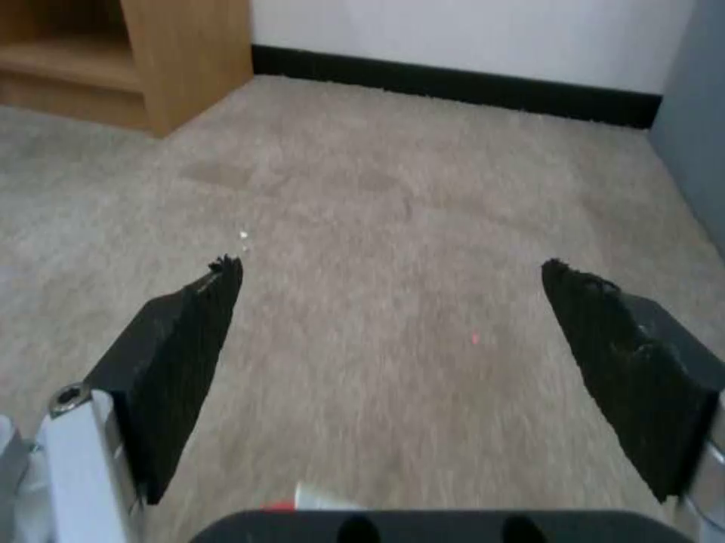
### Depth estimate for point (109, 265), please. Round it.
~0.39 metres.

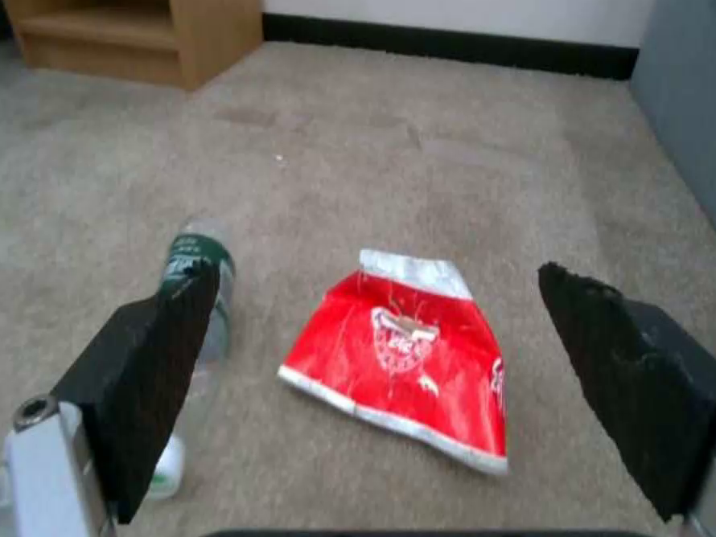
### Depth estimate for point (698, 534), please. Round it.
~0.07 metres.

